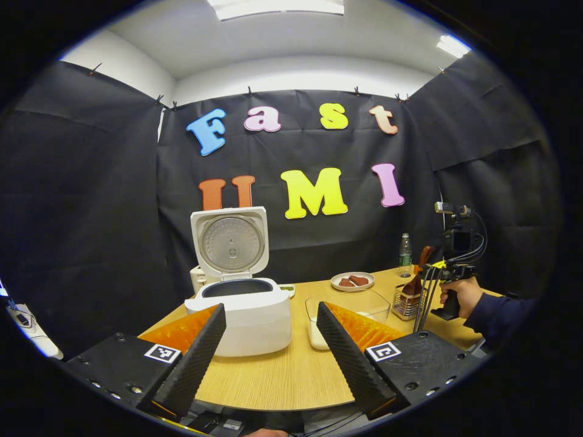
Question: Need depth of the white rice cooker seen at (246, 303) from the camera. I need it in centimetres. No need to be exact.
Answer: 32 centimetres

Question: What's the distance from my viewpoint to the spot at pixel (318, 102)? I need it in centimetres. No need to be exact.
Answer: 106 centimetres

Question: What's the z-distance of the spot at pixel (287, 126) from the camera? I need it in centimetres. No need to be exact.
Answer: 103 centimetres

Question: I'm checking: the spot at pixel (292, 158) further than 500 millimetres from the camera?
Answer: Yep

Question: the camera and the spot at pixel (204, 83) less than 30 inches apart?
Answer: Nope

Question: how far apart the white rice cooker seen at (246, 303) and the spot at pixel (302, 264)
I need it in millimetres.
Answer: 685 millimetres

